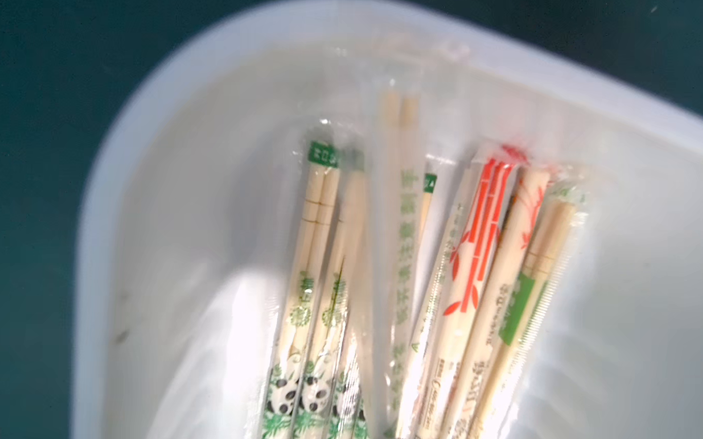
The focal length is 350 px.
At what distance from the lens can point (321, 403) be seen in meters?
0.134

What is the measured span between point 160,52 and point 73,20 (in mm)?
23

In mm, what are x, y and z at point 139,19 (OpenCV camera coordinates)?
(-61, -55, 111)

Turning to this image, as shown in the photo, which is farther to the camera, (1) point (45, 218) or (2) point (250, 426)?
(2) point (250, 426)

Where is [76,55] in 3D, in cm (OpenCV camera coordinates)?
(-8.0, -4.5, 11.3)

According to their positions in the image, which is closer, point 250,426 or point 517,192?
point 517,192

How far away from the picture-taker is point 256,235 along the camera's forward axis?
126mm

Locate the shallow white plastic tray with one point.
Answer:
(640, 100)

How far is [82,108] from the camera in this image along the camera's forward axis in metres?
0.116

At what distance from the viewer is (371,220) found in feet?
0.373

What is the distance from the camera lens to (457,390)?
0.438 ft

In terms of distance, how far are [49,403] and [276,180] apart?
0.394 ft

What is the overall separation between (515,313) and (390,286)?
53 mm

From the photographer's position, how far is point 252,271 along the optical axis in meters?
0.129

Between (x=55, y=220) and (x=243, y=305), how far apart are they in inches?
2.55

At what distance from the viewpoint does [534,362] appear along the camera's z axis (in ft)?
0.462

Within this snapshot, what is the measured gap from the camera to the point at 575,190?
4.88 inches
